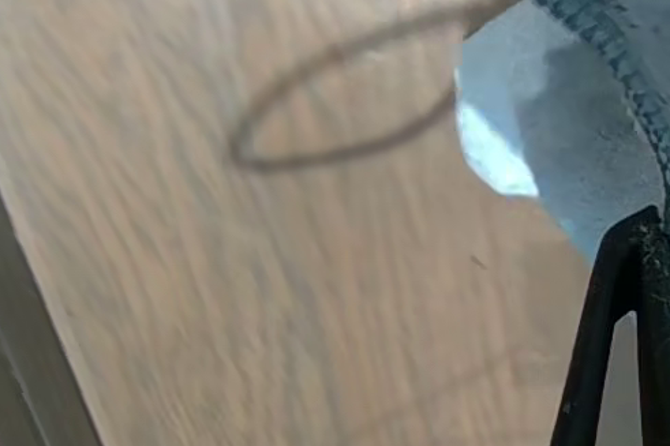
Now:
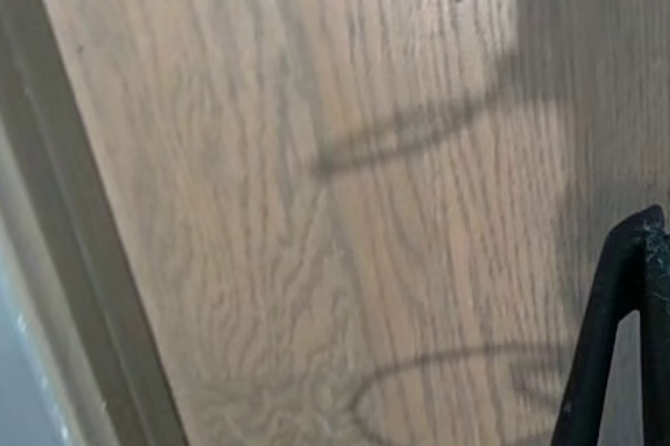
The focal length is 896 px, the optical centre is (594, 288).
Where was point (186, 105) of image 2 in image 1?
[186, 366]
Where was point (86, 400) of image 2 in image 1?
out of view
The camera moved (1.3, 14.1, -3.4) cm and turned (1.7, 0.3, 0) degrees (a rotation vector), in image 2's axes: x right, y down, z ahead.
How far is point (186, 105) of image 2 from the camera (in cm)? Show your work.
In image 1: (186, 366)
Lens distortion: small
Without the rotation = (186, 366) rotated by (-1.7, -0.3, 0) degrees = (179, 393)
Parallax in y = 393 - 105 = 288 px
Pixels from centre = 393 - 288 = 105 px
Depth = (focal length * move down - pixels from centre * move ahead) / parallax = (896 * 14.1 - 105 * (-3.4)) / 288 = (12633.6 - (-357)) / 288 = 12990.6 / 288 = 45.1 cm
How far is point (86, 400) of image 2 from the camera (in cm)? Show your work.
In image 1: out of view, so can't triangulate
Depth by eye ≈ 45.4 cm
